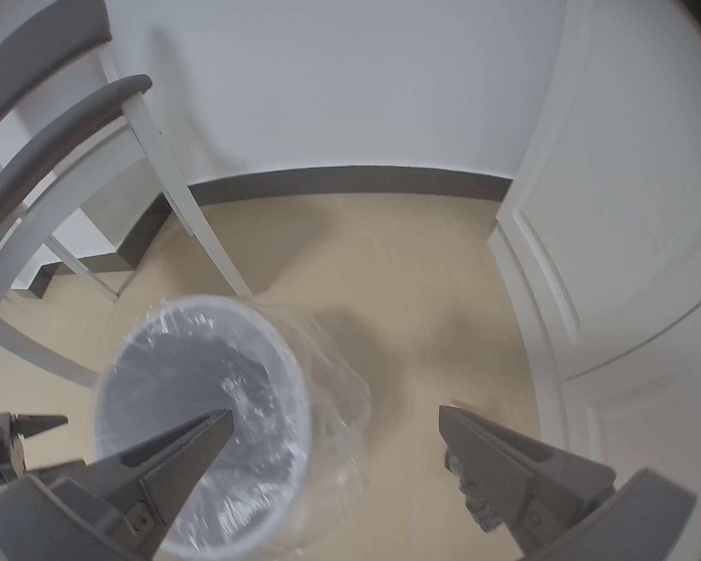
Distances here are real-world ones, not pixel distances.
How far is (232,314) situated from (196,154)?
0.67 metres

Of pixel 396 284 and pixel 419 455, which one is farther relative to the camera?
pixel 396 284

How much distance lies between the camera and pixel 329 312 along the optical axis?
453mm

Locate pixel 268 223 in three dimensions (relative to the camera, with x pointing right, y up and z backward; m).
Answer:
(-0.234, 0.168, -0.620)

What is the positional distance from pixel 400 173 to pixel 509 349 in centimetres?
54.7

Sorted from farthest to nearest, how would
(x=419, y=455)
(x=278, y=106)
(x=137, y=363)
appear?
(x=278, y=106)
(x=419, y=455)
(x=137, y=363)

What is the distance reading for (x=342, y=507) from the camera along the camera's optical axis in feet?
0.81

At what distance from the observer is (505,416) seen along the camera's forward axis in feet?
1.06

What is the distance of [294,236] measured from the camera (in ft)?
1.92

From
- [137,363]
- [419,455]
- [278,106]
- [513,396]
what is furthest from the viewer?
[278,106]

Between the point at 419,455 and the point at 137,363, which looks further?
the point at 419,455

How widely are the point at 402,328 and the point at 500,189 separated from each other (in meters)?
0.60

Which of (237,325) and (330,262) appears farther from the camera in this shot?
(330,262)

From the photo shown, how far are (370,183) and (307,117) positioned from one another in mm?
264

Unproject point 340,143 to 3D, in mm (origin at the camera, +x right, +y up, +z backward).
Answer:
(-23, 378, -573)

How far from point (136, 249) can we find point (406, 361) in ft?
2.78

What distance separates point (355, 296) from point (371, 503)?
1.257ft

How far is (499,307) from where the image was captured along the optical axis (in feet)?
1.50

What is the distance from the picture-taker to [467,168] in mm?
615

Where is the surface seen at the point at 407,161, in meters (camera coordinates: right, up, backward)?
(0.170, 0.346, -0.614)

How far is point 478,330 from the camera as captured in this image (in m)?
0.43

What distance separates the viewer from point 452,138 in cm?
54.5

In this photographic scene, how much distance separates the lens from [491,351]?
1.310 ft
